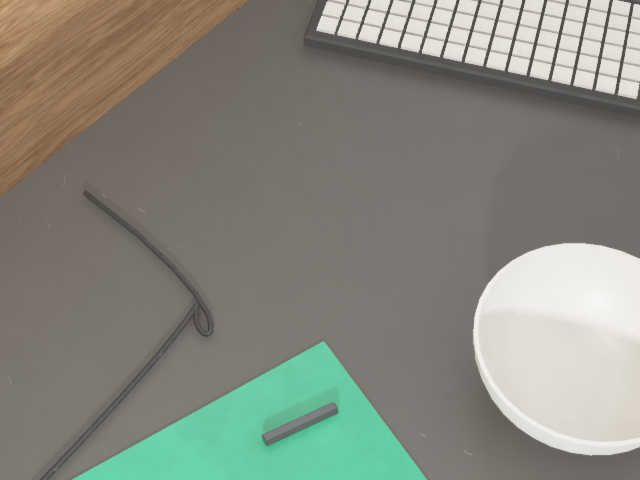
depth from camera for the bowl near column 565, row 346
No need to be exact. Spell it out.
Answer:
thirty-six inches
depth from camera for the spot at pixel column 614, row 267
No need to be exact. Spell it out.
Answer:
thirty-six inches
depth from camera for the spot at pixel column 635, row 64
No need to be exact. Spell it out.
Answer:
forty-two inches
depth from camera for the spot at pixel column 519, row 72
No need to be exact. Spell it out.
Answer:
forty-two inches
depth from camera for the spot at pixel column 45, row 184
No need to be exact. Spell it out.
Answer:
forty inches
